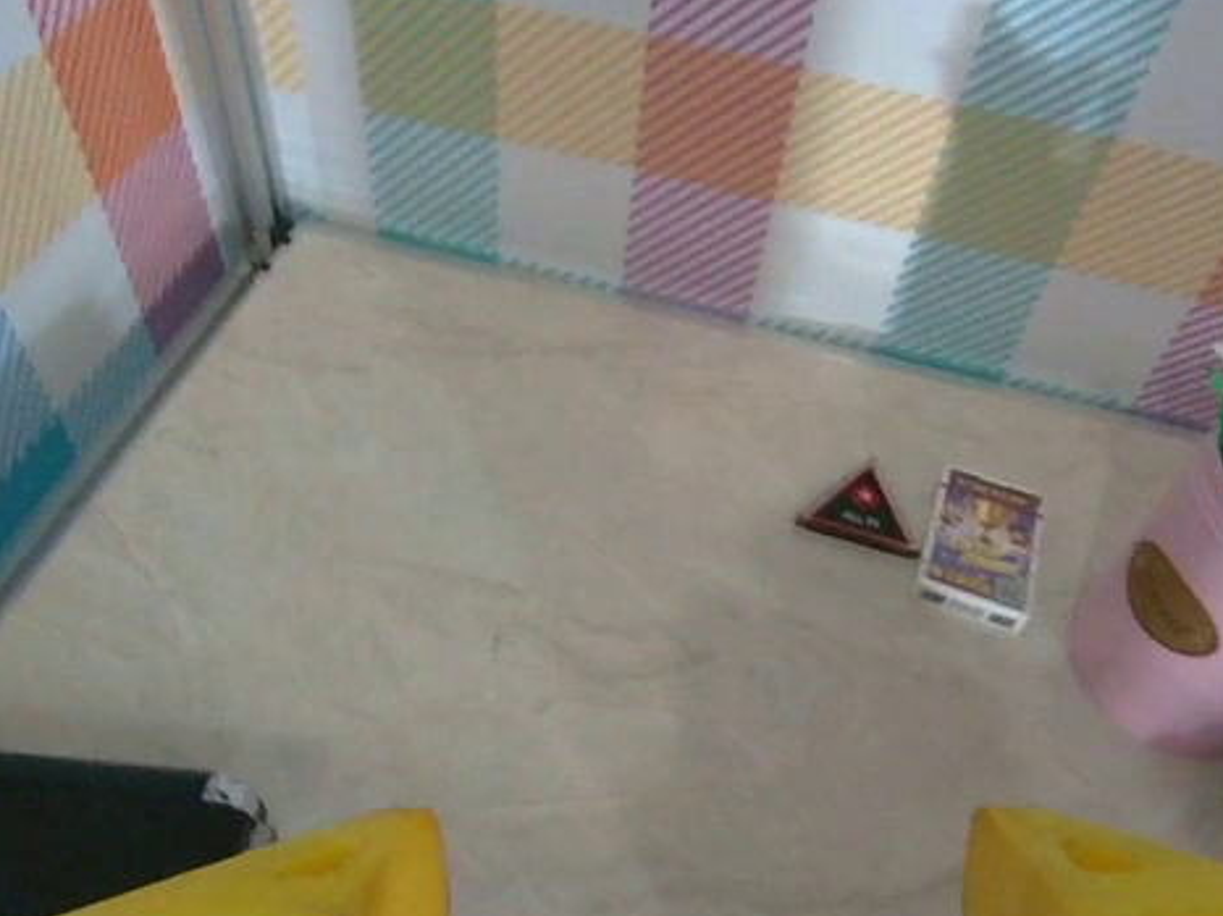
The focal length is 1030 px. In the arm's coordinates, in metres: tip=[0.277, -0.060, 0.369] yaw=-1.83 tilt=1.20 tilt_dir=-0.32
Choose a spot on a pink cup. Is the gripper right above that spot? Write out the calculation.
Pink cup: at (1192, 670)
Going straight down, the gripper lands: below the image
Gap right in the image ≈ 0.269 m
Gap up in the image ≈ 0.209 m
Image right, in the arm's axes = (cos(yaw), sin(yaw)) = (cos(-1.83), sin(-1.83)) = (-0.256, -0.967)
Image up, in the arm's axes = (-sin(yaw), cos(yaw)) = (0.967, -0.256)
Move = gap right × image right + gap up × image up = 0.269 × (-0.256, -0.967) + 0.209 × (0.967, -0.256) = (0.133, -0.314) m
New position = tip + move = (0.277, -0.060) + (0.133, -0.314) = (0.410, -0.374) m
Length of the move = √(0.133² + (-0.314)²) = 0.341 m
Lined up (within 0.02 m)? 0.341 ≥ 0.02, so no
